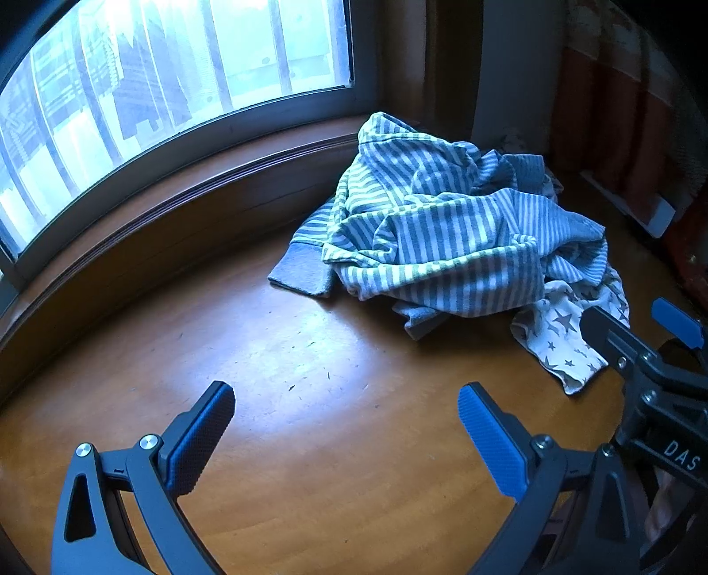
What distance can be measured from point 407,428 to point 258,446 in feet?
0.380

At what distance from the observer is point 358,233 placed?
0.688ft

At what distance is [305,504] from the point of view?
15.8cm

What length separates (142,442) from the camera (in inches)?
2.37

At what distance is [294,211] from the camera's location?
33.0 centimetres

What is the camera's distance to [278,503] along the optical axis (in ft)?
0.519

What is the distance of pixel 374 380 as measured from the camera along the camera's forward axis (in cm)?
21.1

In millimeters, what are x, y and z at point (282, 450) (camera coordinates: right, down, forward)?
(-50, 110, 182)

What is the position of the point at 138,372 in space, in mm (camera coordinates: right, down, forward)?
(-224, 72, 220)

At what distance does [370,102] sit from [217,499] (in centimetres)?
53.8

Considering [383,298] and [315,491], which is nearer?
[315,491]

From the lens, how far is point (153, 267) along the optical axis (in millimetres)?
267

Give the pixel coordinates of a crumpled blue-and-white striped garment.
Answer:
[447,234]

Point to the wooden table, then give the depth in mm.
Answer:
[309,398], 205 mm

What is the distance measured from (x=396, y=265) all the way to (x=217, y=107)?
1.151 feet

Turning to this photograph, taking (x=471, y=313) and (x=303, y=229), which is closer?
(x=471, y=313)

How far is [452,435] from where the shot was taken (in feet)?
0.587

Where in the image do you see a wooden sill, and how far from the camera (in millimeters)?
[167,189], 263 millimeters

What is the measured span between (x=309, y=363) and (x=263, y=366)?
0.135 ft

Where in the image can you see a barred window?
(155, 79)
